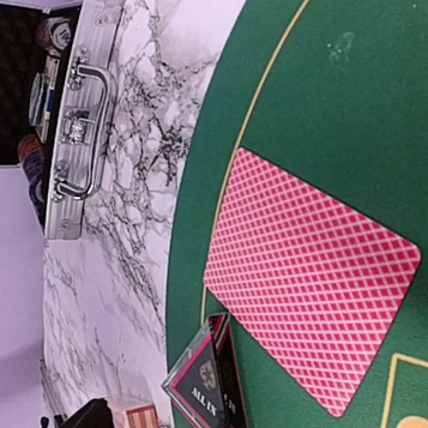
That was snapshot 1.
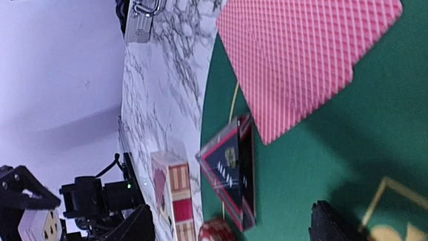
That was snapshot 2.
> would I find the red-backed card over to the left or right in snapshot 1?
Right
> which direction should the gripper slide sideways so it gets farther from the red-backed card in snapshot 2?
Left
